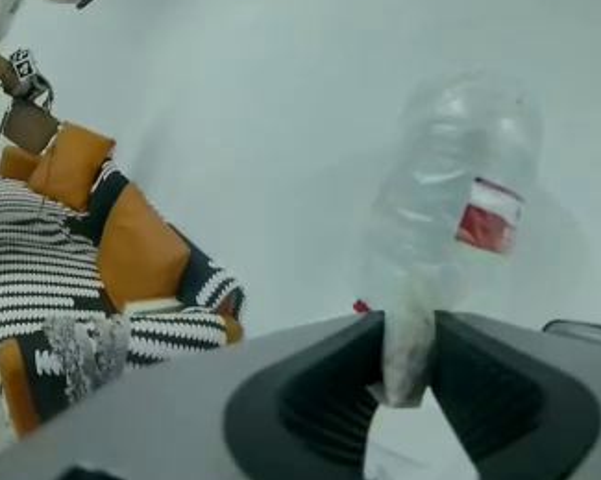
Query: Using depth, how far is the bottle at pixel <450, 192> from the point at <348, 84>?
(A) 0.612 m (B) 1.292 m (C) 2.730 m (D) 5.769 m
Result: A
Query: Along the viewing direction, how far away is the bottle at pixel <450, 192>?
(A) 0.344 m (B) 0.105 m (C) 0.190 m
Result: A
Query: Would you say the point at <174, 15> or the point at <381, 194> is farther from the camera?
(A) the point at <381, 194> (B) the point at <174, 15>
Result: B
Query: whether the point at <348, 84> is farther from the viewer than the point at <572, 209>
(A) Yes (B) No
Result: A
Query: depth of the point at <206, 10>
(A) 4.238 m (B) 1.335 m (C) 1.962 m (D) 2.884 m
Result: B
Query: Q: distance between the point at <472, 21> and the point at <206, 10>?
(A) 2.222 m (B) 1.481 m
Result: B
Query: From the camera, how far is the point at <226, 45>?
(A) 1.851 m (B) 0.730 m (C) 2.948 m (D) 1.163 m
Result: D
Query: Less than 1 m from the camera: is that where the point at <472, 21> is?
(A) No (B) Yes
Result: B
